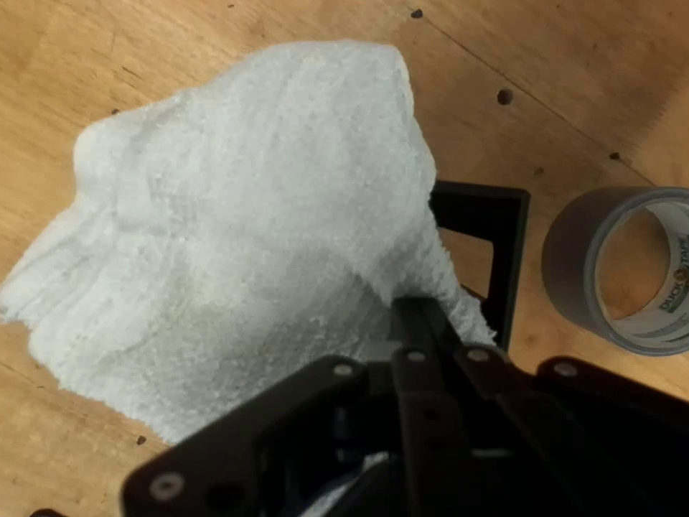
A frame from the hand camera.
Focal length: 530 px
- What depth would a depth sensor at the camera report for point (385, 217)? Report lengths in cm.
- 15.7cm
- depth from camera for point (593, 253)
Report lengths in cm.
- 28.4cm
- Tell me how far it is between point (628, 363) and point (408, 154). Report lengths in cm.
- 27.2cm
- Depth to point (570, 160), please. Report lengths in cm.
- 32.3cm
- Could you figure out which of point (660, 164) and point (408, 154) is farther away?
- point (660, 164)
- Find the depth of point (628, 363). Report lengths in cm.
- 34.8cm
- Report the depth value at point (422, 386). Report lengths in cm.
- 10.8cm
